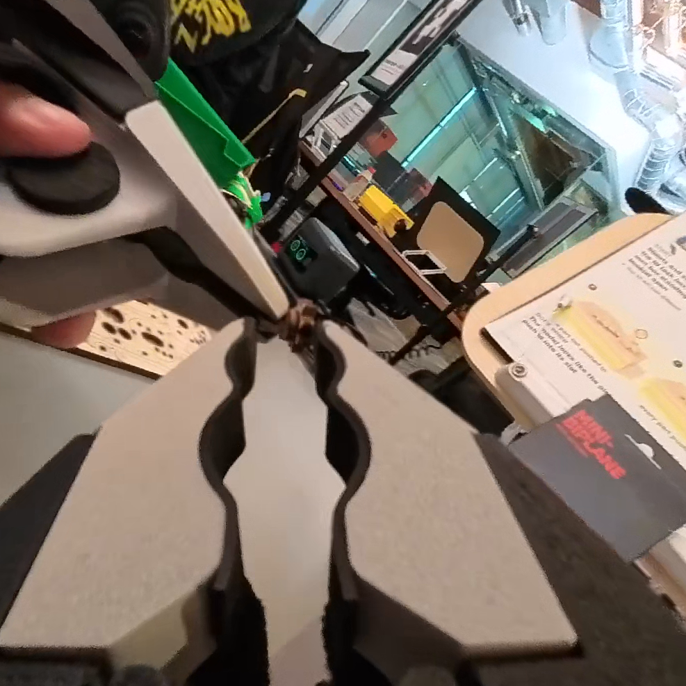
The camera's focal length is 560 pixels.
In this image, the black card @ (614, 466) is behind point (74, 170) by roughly 23.3 centimeters.
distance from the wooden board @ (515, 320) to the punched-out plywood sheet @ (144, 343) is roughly 29.7 centimeters
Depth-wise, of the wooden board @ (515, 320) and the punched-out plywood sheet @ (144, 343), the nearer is the punched-out plywood sheet.
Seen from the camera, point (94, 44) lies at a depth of 14.3 centimeters.
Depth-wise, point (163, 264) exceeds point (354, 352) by 4.4 centimeters.
